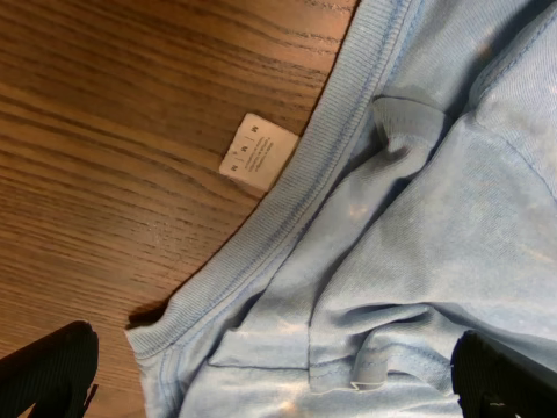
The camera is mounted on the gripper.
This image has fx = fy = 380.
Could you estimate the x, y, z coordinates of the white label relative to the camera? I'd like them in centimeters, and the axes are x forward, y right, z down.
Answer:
(14.6, -0.5, -2.6)
